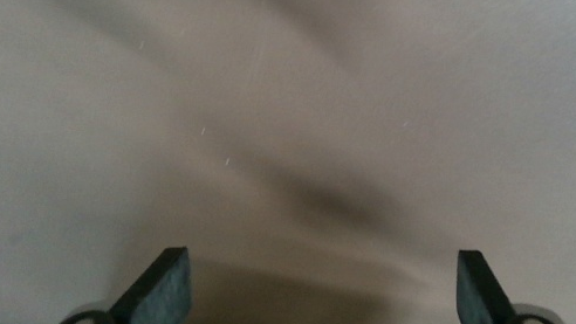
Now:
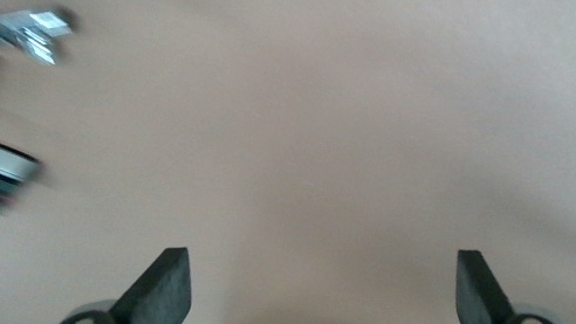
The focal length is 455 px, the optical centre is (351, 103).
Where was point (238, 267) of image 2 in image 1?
[124, 250]
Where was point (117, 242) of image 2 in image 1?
out of view
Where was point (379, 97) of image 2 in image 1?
[358, 53]
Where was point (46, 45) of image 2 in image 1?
out of view
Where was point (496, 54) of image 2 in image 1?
out of view
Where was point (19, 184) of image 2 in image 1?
out of view
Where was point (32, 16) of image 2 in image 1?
out of view
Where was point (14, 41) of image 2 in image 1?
out of view
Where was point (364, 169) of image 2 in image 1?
[318, 157]
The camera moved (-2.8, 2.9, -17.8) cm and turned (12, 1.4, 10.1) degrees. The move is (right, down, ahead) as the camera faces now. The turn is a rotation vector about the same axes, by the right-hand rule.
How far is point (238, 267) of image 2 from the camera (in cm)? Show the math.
Same point in image 1: (124, 250)
Lens distortion: small
With the camera's turn undone = (124, 250) rotated by (-12, -1.4, -10.1) degrees = (126, 412)
Disparity in y = 412 - 267 = 145 px
Pixels from centre = 412 - 103 = 309 px
Depth = (focal length * move down - pixels from centre * move ahead) / disparity = (455 * 2.9 - 309 * (-17.8)) / 145 = (1319.5 - (-5500.2)) / 145 = 6819.7 / 145 = 47.0 cm
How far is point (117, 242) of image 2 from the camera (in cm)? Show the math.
Same point in image 1: out of view, so can't triangulate
Depth: about 44.2 cm
